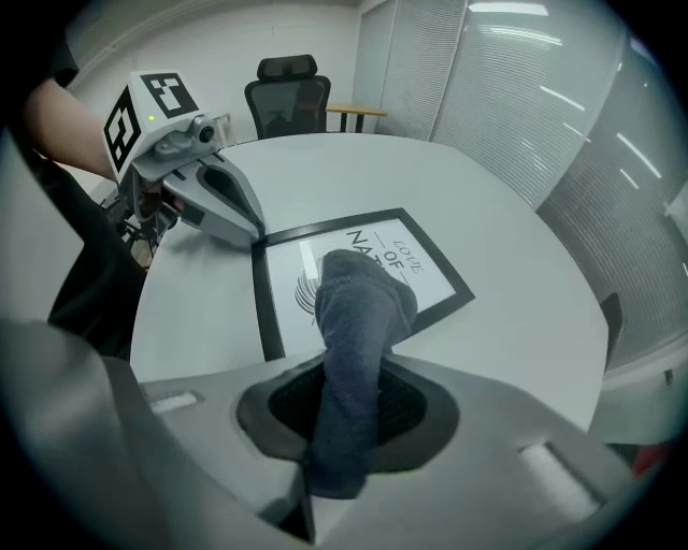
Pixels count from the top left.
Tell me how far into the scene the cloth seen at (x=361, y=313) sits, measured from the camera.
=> 9.0 cm.
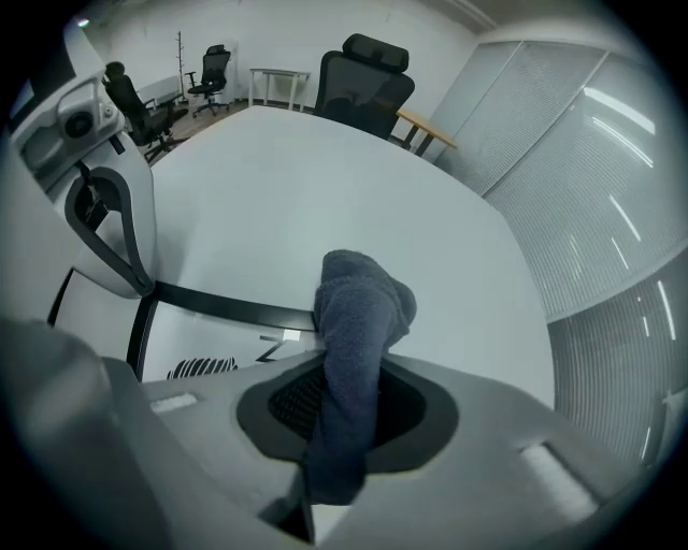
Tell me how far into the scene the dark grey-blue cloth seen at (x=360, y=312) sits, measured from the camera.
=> 8.7 cm.
